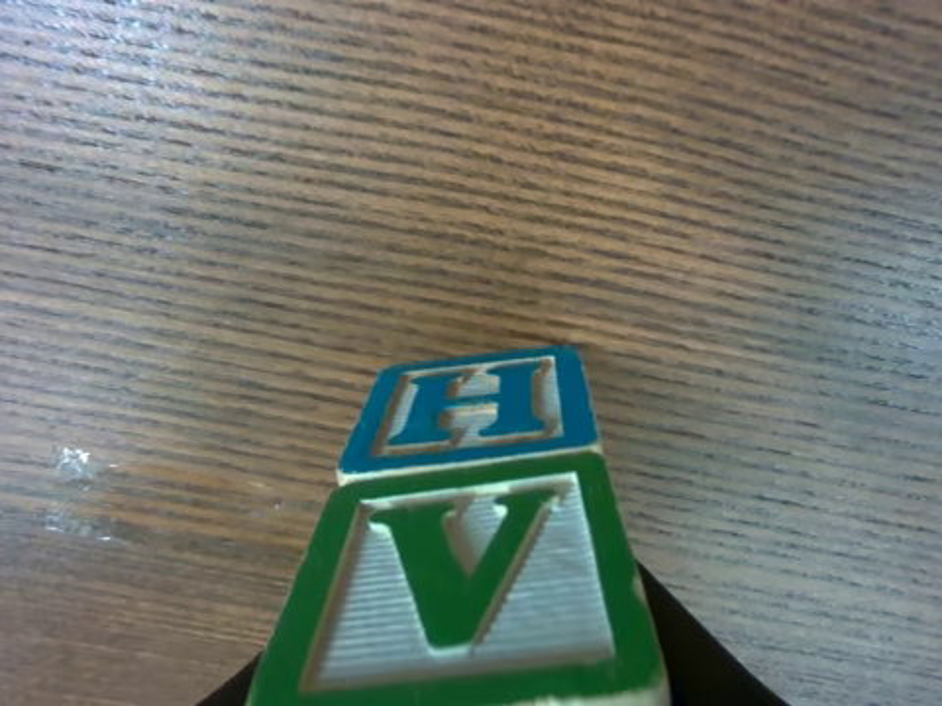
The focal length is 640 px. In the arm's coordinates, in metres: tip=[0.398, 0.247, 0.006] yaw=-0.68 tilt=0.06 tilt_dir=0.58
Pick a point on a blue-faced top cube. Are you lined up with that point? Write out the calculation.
Blue-faced top cube: at (477, 408)
Going straight down, the gripper lands at: (493, 523)
Error right in the image: about -0.002 m
Error up in the image: about 0.032 m
Image right, in the arm's axes = (cos(yaw), sin(yaw)) = (cos(-0.68), sin(-0.68)) = (0.778, -0.629)
Image up, in the arm's axes = (-sin(yaw), cos(yaw)) = (0.629, 0.778)
Move = error right * image right + error up * image up = -0.002 * (0.778, -0.629) + 0.032 * (0.629, 0.778) = (0.019, 0.026) m
New position = tip + move = (0.398, 0.247) + (0.019, 0.026) = (0.417, 0.273) m
Distance to move = sqrt(0.019^2 + 0.026^2) = 0.032 m
Lined up (within 0.02 m)? 0.032 >= 0.02, so no
